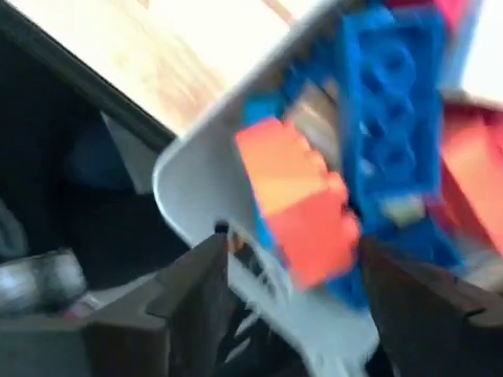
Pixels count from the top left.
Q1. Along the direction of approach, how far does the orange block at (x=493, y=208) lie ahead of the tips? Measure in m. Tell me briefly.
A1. Around 0.021 m forward.

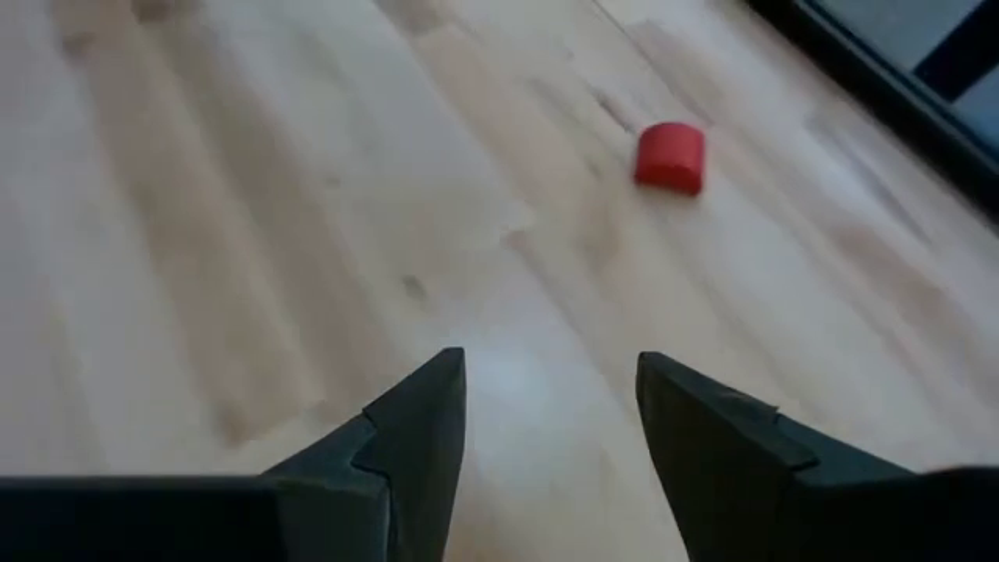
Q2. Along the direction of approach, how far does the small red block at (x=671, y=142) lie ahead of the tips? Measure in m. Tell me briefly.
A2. Around 0.189 m forward.

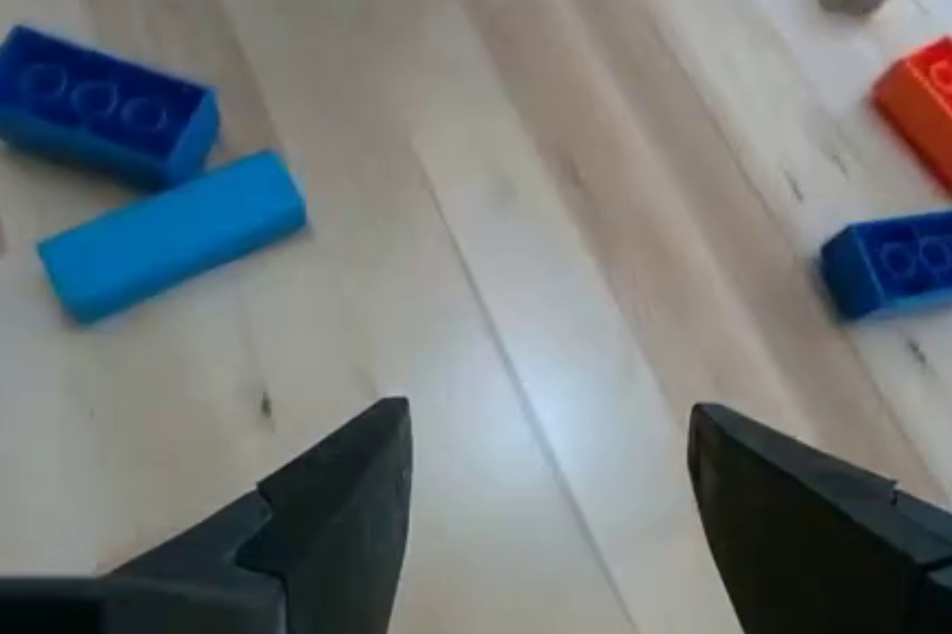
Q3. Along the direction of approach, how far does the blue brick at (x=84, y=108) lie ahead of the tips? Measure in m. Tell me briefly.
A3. Around 0.130 m forward.

